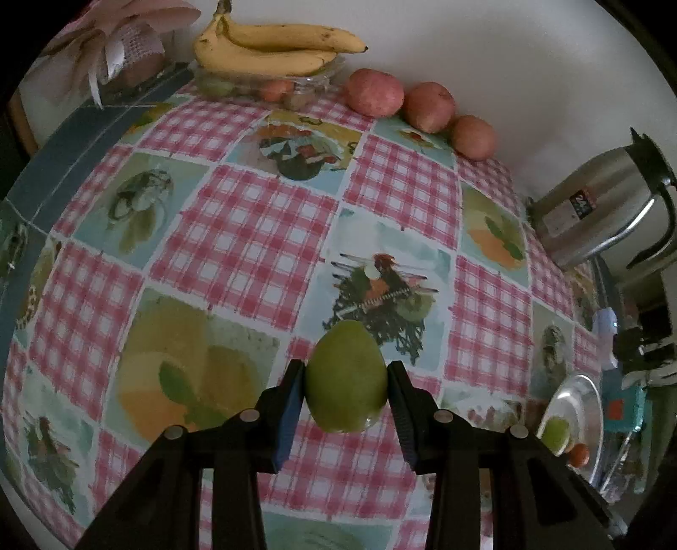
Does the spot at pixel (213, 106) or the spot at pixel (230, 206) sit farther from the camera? The spot at pixel (213, 106) is more distant.
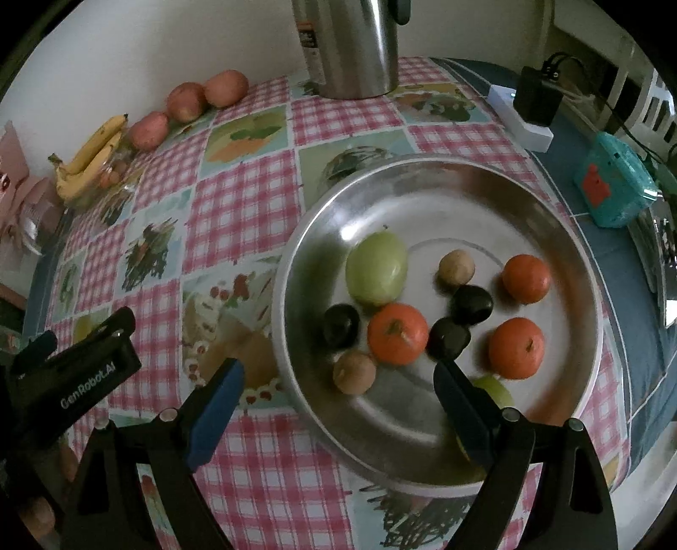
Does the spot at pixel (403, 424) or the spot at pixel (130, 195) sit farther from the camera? The spot at pixel (130, 195) is more distant.
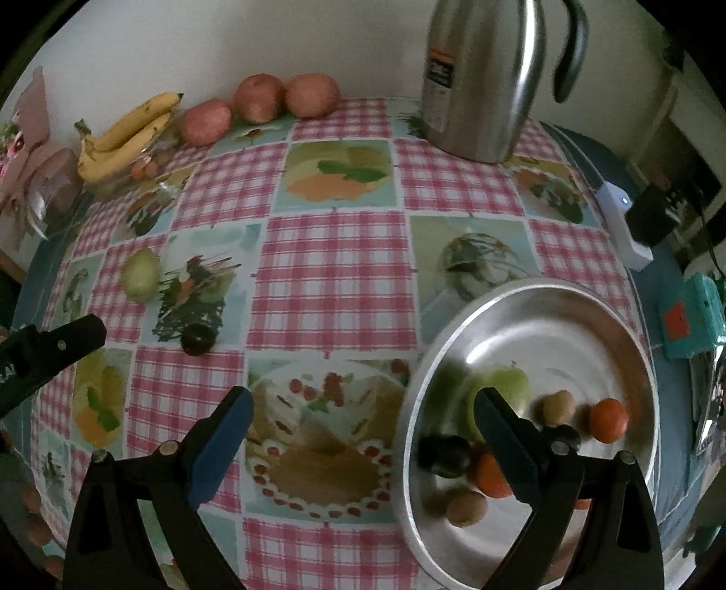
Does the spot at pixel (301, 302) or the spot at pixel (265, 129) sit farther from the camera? The spot at pixel (265, 129) is more distant.
